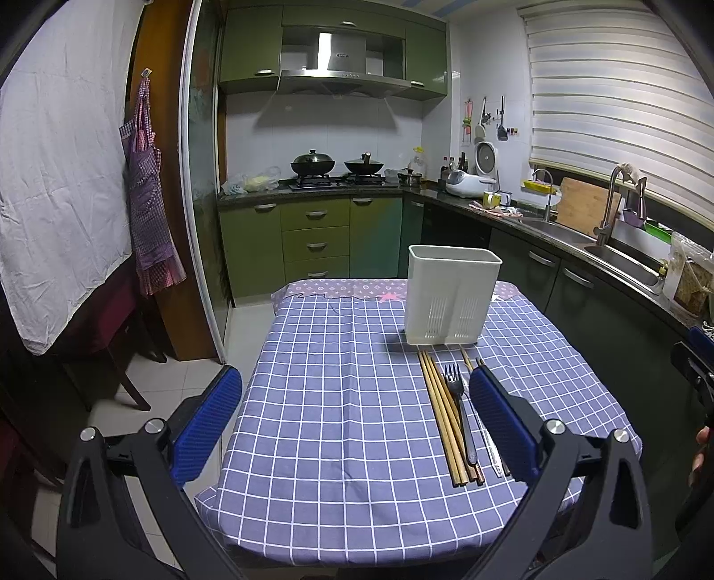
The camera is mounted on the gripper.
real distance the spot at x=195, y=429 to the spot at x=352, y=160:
215cm.
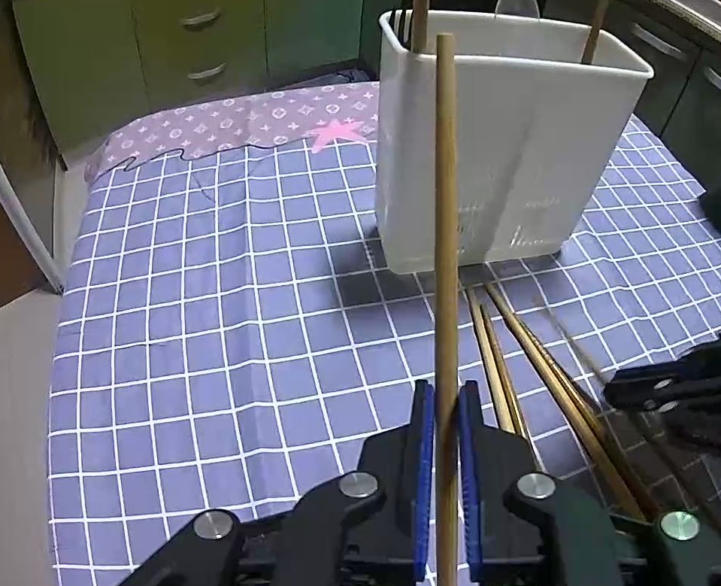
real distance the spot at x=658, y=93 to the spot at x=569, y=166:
73cm.
